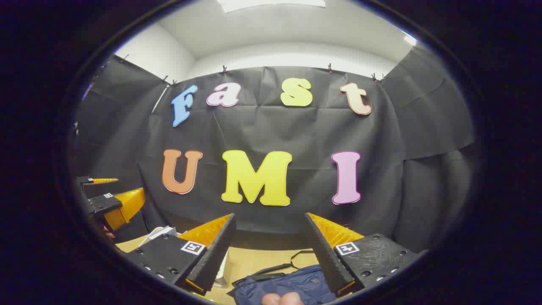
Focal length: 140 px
> What distance separates the wooden table @ (262,258) from the camera? Reply in plain English.
I'd estimate 614 millimeters.
> the depth at the spot at (380,218)? Reply in plain English.
Depth: 544 millimeters.
> What distance separates the spot at (204,127) from the camera? Reply in plain English.
I'd estimate 754 millimeters.
> Would you say the spot at (291,174) lies more than 300 millimeters from where the camera is? (Y/N)
Y
> Estimate depth: the spot at (265,194). Reply in plain English.
Its depth is about 662 millimeters.
> I want to know how far the spot at (265,194) is from the spot at (204,127). Reply in plain English.
My estimate is 570 millimeters.
